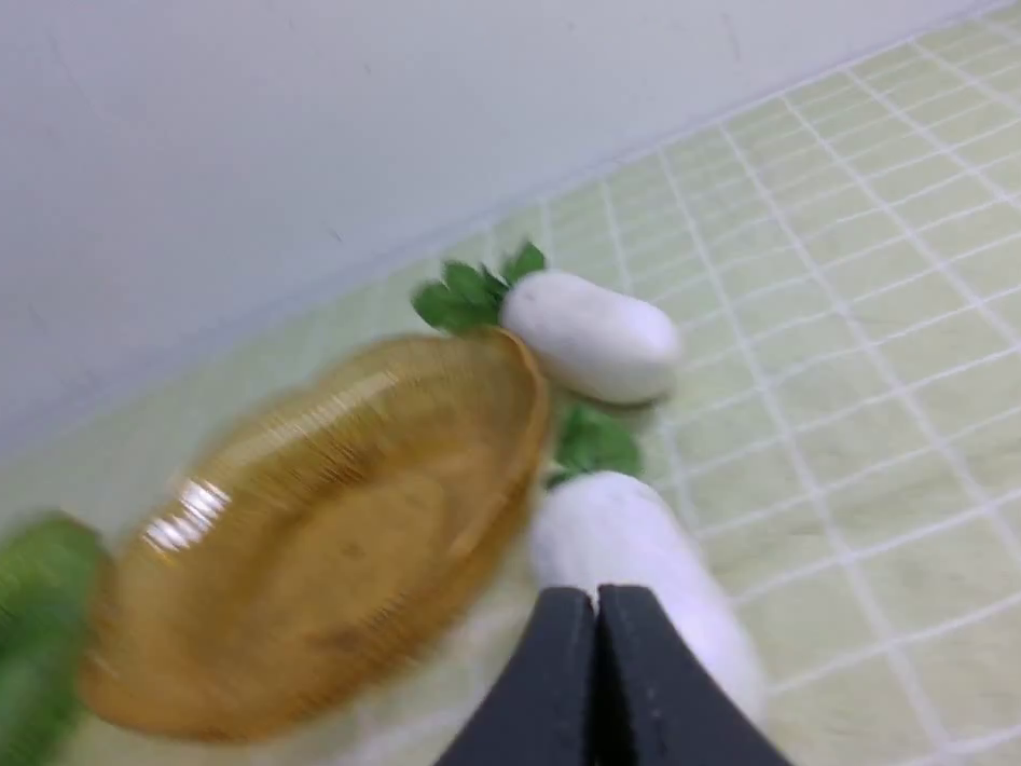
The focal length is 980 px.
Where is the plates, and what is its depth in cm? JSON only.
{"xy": [327, 530], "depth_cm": 51.1}
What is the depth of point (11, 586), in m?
0.58
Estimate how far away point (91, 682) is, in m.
0.44
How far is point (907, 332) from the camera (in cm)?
42.8
